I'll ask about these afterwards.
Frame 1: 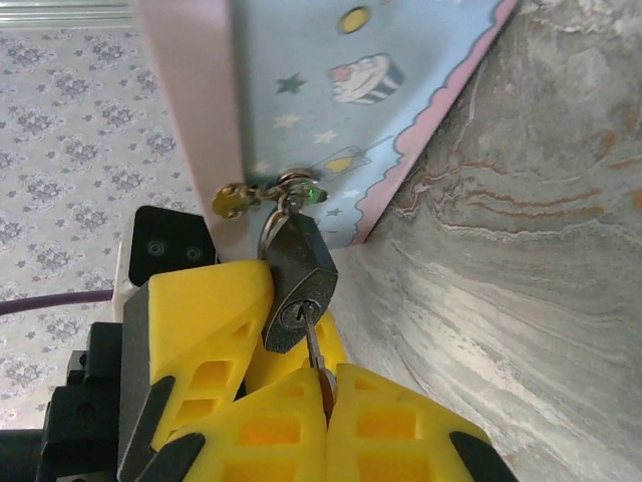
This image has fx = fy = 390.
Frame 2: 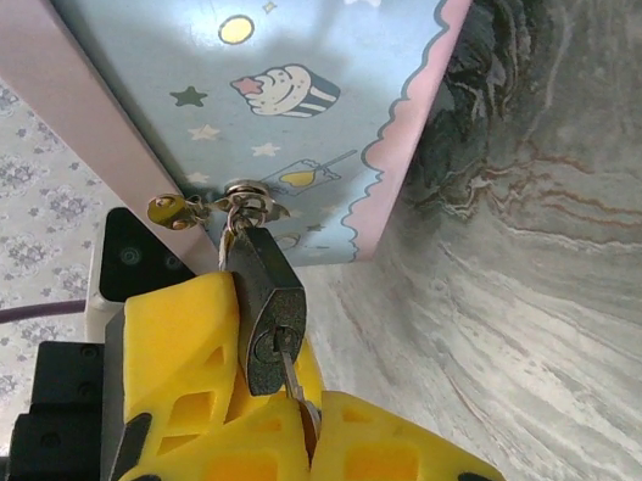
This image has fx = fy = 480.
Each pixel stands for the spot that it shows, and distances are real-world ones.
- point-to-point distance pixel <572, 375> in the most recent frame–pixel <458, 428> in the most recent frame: 83 mm
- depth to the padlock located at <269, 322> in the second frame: 106 mm
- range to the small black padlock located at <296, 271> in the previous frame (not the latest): 106 mm
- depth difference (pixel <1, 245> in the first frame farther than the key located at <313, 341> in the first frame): 521 mm
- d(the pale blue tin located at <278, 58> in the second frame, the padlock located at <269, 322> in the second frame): 55 mm
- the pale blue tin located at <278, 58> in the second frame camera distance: 87 mm
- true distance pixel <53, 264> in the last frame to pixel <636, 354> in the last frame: 721 mm
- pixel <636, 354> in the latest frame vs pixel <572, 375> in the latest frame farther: pixel <572, 375> in the latest frame
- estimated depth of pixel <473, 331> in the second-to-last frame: 125 mm
